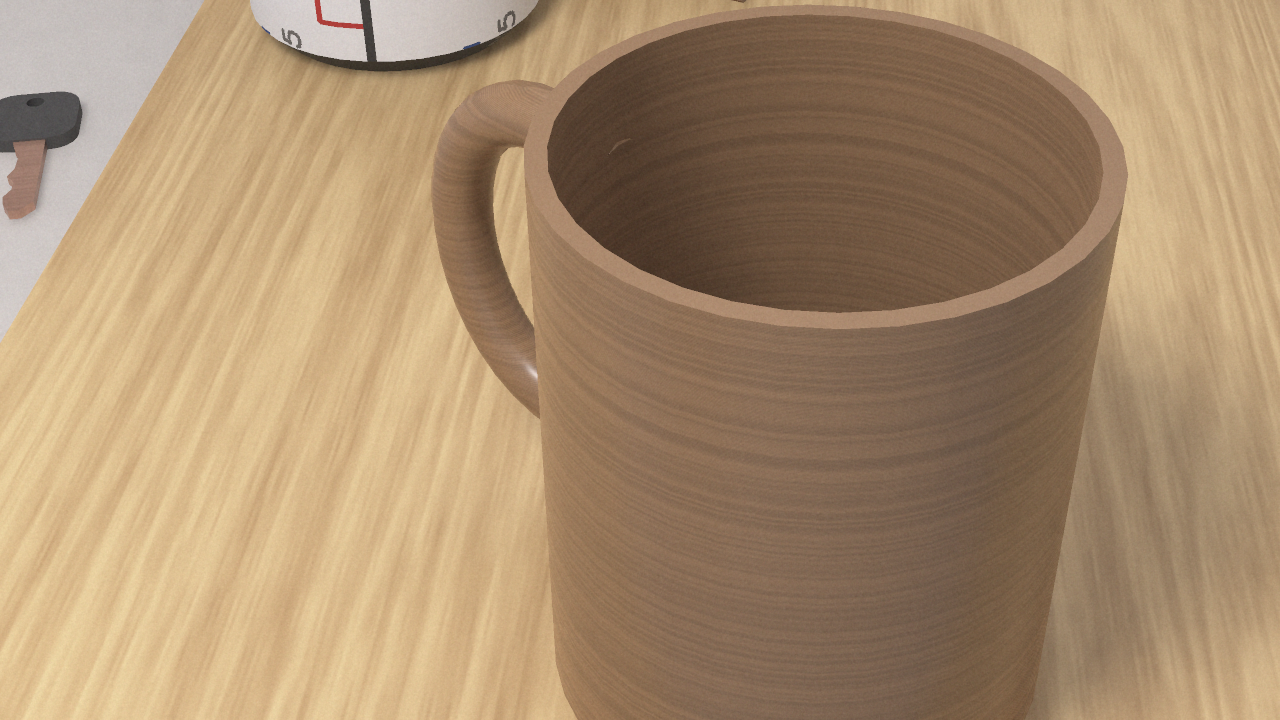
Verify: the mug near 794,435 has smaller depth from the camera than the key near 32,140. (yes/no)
yes
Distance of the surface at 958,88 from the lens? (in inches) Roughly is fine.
About 10 in from the camera.
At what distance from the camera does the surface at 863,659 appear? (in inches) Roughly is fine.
Close to 9 in.
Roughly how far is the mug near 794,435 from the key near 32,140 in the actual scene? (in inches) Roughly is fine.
Around 10 in, point to point.
